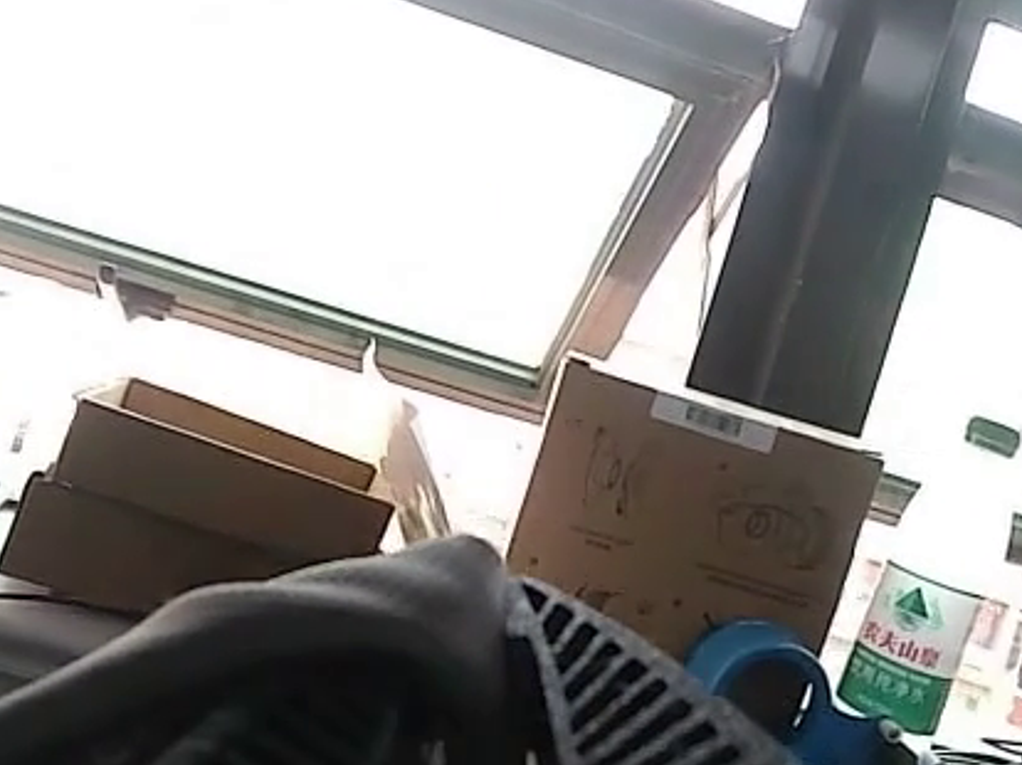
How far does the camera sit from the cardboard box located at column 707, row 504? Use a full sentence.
The range from the camera to the cardboard box located at column 707, row 504 is 569 mm.

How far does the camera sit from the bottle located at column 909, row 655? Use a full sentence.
The range from the camera to the bottle located at column 909, row 655 is 551 mm.

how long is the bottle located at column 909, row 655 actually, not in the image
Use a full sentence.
The actual length of the bottle located at column 909, row 655 is close to 155 mm.

